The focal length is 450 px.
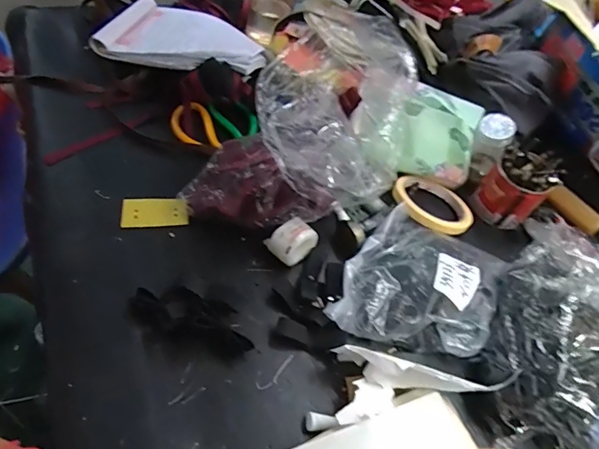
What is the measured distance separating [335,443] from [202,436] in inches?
4.22

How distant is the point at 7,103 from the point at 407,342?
0.63m

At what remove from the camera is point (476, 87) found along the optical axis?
55.2cm

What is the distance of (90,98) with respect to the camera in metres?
0.57

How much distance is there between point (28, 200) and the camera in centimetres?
47.7

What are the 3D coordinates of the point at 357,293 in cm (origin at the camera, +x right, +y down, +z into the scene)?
(5.5, 6.6, 43.5)

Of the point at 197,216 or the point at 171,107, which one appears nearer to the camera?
the point at 197,216

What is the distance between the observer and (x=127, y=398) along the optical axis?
36.3 cm

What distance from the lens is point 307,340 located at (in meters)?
0.41

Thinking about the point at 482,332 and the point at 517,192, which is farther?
the point at 517,192

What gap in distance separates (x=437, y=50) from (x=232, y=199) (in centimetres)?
34.8

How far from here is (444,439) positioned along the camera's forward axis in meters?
0.35

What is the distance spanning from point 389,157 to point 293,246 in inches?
5.87

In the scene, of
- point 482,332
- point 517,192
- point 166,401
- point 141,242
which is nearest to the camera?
point 166,401

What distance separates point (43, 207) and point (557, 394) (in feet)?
1.68

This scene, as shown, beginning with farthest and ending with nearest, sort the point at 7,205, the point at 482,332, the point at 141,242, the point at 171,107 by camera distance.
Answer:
the point at 7,205
the point at 171,107
the point at 141,242
the point at 482,332

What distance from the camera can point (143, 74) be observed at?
0.58 m

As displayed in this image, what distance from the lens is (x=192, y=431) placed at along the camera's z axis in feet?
1.17

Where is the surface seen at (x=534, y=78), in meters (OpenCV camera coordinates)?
(0.264, -0.165, 0.519)

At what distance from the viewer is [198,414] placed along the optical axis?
367mm

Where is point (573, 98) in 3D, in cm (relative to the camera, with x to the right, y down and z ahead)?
(31.4, -14.5, 53.1)

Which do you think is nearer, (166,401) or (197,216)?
(166,401)

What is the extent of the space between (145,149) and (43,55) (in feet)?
0.97
